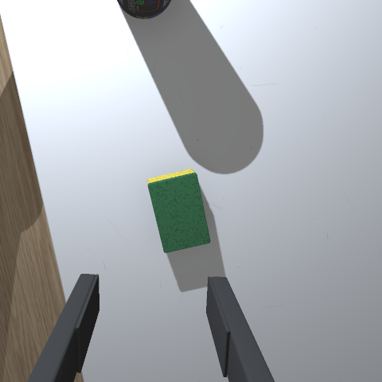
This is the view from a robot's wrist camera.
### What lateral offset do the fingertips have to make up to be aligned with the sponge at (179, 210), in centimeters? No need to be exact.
right 3

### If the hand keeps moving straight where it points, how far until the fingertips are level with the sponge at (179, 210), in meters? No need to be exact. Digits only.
0.28

